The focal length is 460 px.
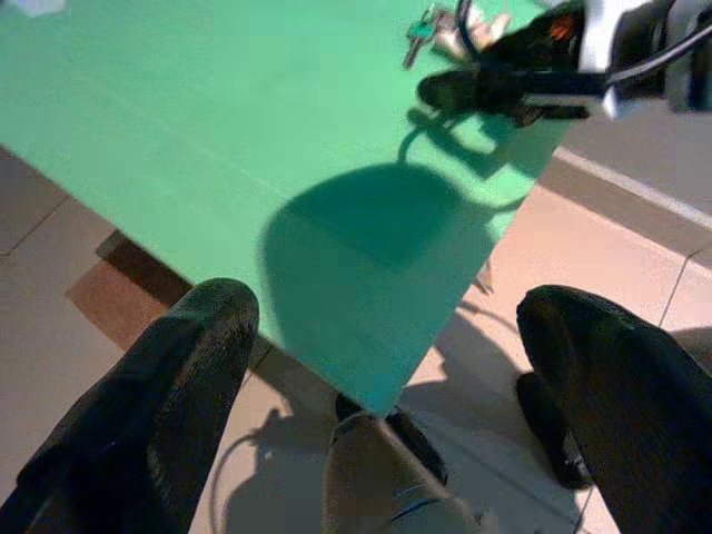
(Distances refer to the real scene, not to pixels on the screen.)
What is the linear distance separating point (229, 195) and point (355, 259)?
88mm

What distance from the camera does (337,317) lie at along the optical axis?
0.25 meters

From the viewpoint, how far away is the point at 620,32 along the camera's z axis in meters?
0.21

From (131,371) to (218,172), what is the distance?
236 mm

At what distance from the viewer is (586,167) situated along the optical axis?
0.82 metres

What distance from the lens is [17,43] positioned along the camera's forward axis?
1.069 feet

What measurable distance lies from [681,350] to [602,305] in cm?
1.7

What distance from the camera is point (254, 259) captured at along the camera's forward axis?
0.26 metres

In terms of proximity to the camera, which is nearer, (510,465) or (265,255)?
(265,255)

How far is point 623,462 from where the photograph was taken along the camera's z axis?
0.07 meters

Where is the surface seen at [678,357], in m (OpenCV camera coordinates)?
(0.047, 0.013, 0.066)

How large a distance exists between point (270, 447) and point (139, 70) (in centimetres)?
59.5

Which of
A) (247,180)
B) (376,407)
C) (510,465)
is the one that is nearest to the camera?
(376,407)

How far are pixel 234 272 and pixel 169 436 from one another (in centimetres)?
20.1

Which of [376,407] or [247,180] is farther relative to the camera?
[247,180]

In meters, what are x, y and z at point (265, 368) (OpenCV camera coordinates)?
(-0.168, 0.173, 0.772)

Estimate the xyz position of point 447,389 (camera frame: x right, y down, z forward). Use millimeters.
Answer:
(143, 206, 759)

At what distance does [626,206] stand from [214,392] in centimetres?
93.3

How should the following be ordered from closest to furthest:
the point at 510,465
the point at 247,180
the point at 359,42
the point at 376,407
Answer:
the point at 376,407 < the point at 247,180 < the point at 359,42 < the point at 510,465

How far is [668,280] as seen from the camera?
0.82 meters

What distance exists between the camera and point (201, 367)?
0.237 feet

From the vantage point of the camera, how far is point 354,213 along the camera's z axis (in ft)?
0.89

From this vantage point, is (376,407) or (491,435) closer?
(376,407)
